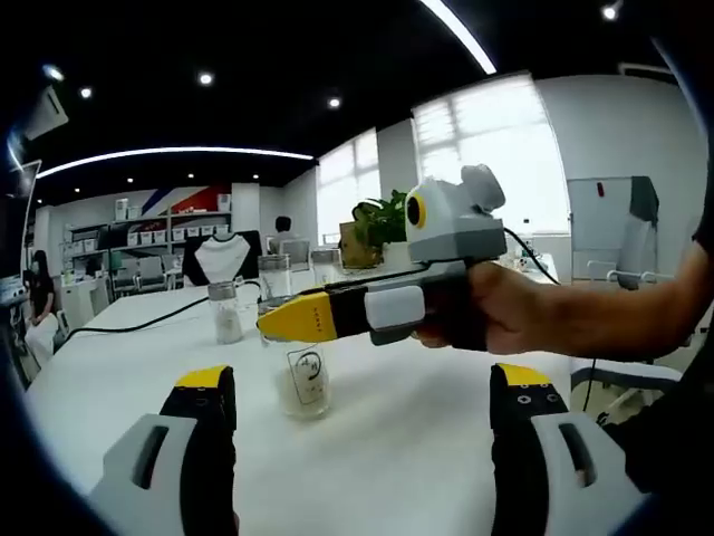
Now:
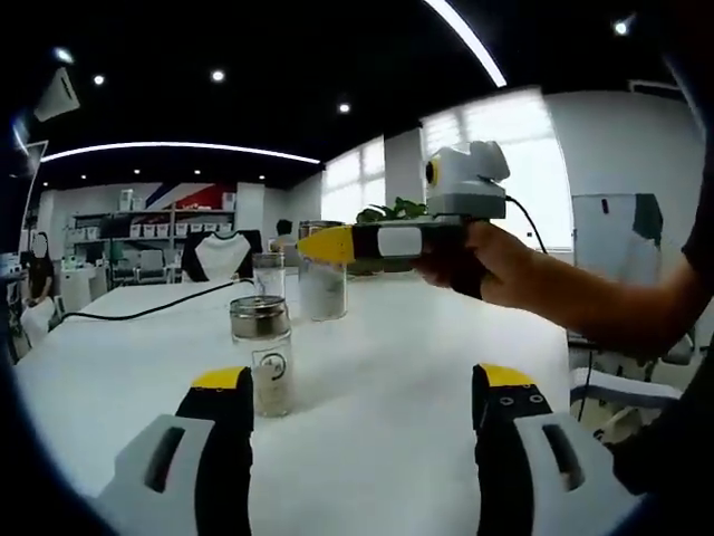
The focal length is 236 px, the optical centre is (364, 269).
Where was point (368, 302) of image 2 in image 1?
hidden
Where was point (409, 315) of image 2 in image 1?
hidden
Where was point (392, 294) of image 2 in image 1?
hidden
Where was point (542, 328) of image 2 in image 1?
hidden
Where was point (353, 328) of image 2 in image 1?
hidden
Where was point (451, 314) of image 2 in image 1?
hidden
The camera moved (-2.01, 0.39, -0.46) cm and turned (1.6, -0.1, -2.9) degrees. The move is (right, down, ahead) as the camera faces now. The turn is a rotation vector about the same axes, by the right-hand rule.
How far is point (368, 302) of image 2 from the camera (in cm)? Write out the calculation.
Match in image 1: hidden, so can't triangulate
Estimated depth ≈ 44.9 cm
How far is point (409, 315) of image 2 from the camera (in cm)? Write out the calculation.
Match in image 1: hidden, so can't triangulate
Estimated depth ≈ 35.3 cm
